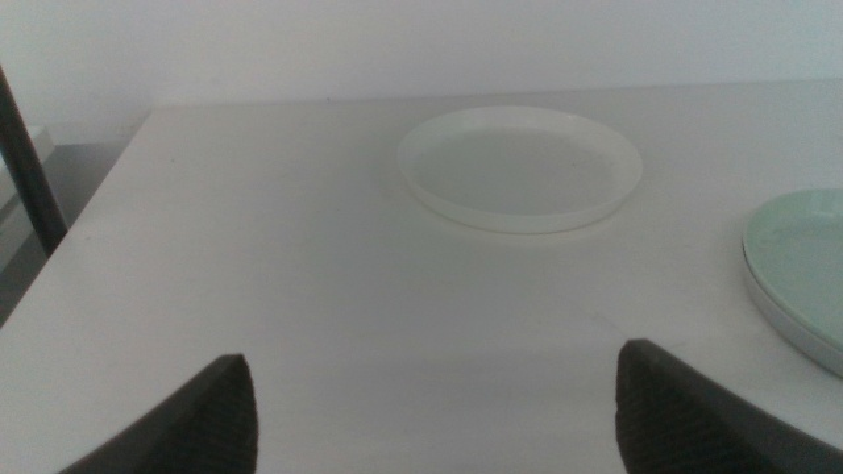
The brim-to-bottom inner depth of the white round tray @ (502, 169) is 1.5 cm.
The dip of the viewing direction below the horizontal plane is 34°.
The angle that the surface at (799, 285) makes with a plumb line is 89°.
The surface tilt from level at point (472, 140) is 4°.
